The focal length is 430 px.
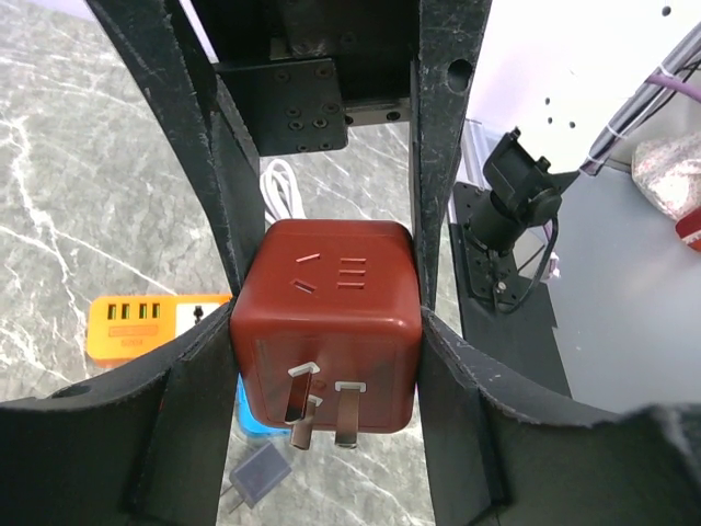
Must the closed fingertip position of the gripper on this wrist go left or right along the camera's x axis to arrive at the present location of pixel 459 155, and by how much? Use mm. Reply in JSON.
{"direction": "right", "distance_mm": 40}

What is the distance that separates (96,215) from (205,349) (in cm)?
38.5

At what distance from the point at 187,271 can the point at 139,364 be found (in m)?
0.333

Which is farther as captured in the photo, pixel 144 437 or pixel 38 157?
pixel 38 157

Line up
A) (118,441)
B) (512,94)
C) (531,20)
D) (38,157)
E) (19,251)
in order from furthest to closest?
(512,94)
(531,20)
(38,157)
(19,251)
(118,441)

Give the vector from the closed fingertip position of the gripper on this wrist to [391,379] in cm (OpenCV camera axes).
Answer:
(1.9, 1.7, -2.0)

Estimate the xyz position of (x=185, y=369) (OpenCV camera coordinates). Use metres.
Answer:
(-0.034, 0.022, 0.089)

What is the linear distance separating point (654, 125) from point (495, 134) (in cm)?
31.9

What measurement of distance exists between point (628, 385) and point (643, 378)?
3.0 cm

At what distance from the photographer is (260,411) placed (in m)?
0.141

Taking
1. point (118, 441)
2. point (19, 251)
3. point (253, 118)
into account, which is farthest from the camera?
point (19, 251)

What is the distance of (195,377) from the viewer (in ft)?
0.305

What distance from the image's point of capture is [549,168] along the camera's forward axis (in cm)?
41.6

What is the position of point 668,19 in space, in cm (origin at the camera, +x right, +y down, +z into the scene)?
(23.8, -18.4, 31.7)

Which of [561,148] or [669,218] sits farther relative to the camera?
[669,218]

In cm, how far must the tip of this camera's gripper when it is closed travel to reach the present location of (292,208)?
31.9

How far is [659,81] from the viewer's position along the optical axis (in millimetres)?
369

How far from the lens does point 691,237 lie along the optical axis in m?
0.696

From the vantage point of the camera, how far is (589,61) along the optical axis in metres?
0.362

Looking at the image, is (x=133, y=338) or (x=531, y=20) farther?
(x=531, y=20)

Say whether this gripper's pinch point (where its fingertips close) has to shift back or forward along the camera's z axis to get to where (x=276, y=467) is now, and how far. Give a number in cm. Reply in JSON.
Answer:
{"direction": "forward", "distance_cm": 15.0}

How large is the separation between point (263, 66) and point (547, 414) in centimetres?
13.6

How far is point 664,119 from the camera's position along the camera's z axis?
0.787 meters

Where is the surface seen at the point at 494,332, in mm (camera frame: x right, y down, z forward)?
(158, 72, 464)

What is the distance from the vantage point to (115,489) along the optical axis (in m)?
0.065

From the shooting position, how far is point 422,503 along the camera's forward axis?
1.118ft

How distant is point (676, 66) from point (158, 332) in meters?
0.765
